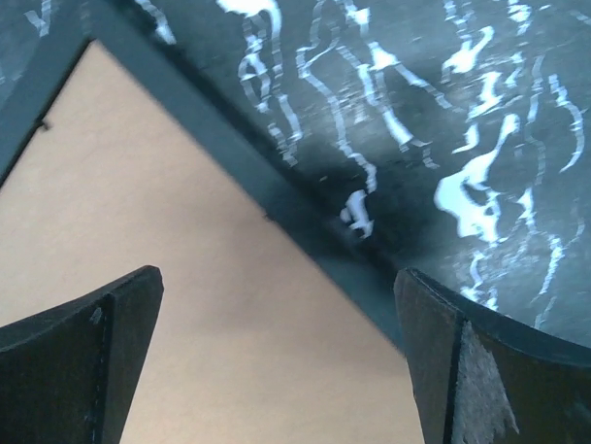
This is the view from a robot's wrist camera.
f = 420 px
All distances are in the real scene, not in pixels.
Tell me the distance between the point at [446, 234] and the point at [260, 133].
It's about 10.1 cm.
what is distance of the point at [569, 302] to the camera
About 19.1 cm.
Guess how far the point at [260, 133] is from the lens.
About 20.7 cm.
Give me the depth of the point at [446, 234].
Approximately 19.7 cm.
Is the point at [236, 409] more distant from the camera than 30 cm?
No.
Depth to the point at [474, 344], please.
That's 8.5 cm.
